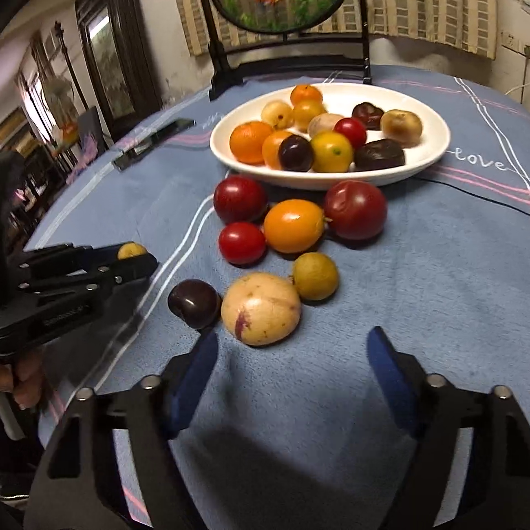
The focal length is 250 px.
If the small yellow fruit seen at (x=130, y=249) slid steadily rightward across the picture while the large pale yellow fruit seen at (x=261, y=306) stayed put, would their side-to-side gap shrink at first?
Yes
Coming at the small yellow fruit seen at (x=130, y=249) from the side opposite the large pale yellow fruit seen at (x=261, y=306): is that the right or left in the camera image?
Left
